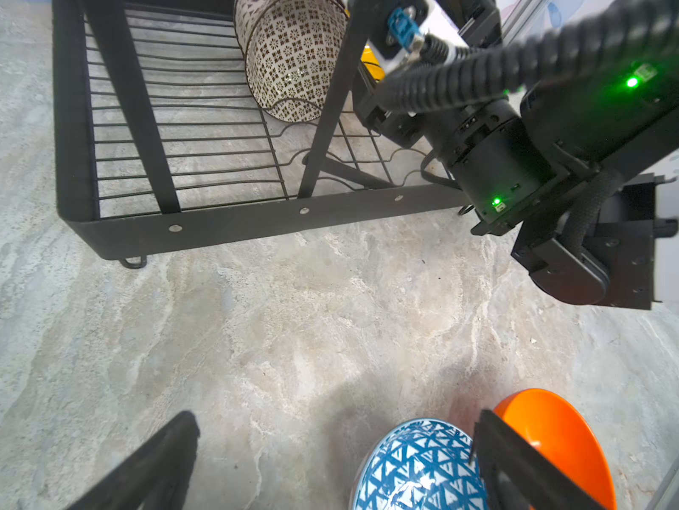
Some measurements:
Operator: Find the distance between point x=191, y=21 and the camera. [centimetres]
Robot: 34.2 cm
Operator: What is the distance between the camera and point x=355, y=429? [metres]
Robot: 0.239 m
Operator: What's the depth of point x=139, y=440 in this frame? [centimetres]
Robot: 19.3 cm
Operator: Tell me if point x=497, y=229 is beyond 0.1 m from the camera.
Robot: Yep
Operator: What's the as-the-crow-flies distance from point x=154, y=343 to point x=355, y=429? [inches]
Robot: 6.8 in
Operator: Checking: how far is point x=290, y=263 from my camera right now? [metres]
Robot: 0.278 m
